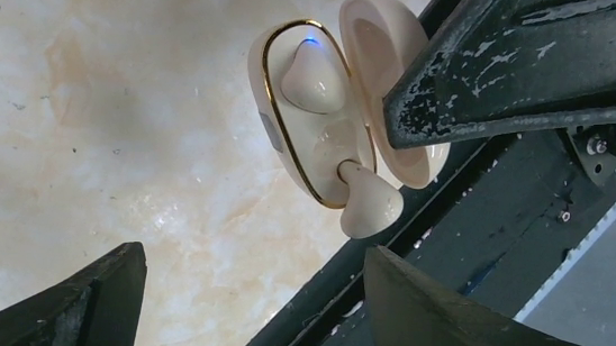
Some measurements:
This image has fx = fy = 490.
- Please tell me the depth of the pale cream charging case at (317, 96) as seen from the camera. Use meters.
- 0.123 m.
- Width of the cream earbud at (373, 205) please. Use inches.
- 0.6 in.
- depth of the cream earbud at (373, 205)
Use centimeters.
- 12.8 cm.
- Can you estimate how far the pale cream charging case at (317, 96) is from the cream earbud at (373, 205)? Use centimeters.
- 3.2 cm.
